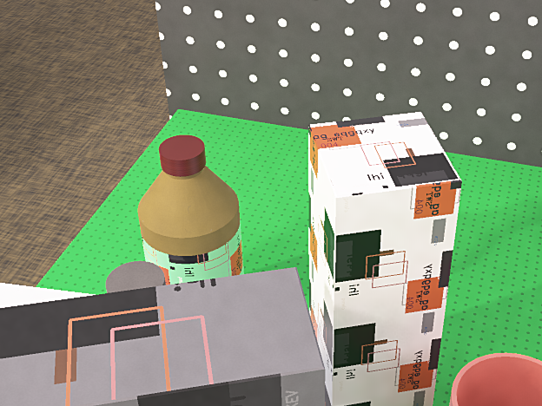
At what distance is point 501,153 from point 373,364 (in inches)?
14.04

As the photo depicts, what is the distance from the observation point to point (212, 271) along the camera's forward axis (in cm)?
58.4

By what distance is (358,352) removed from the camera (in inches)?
20.29

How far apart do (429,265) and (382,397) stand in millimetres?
113

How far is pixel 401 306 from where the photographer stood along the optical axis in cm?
49.7

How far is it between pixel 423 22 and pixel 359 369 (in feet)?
1.182

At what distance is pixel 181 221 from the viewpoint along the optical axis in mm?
560

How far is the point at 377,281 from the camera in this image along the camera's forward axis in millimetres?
481

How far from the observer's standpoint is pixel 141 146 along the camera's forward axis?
7.594ft

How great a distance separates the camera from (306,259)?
70.9 cm

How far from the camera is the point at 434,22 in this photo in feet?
2.461

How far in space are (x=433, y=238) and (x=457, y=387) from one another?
9.5 cm

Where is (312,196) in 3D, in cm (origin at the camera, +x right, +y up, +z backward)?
(2.5, 0.4, -51.3)

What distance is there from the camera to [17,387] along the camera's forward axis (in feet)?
1.125

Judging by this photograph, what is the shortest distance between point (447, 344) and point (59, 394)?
36.2 centimetres

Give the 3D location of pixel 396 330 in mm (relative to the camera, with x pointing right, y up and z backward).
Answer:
(76, -78, -509)

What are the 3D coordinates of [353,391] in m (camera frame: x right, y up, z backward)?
(0.052, -0.120, -0.537)
